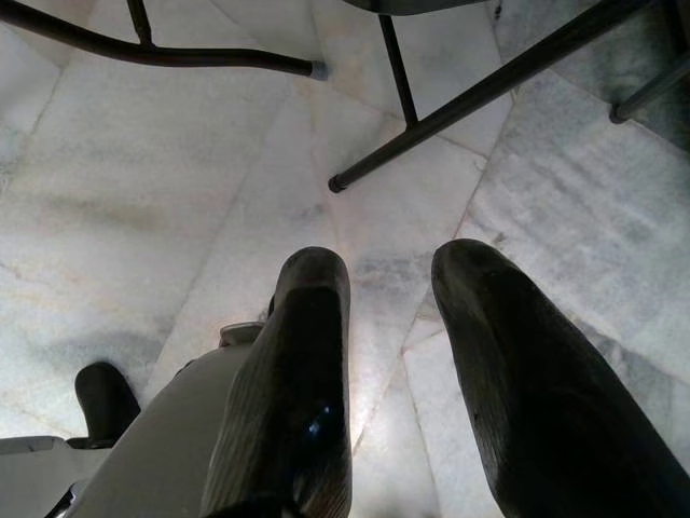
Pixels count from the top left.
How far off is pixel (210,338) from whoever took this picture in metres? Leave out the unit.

0.646

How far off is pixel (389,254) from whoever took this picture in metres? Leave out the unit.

0.643

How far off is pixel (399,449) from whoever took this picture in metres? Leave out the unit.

0.651

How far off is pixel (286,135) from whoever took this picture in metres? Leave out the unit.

0.646

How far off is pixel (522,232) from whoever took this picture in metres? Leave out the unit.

0.659

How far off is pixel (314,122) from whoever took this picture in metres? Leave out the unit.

0.646

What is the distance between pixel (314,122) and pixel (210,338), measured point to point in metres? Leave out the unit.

0.357

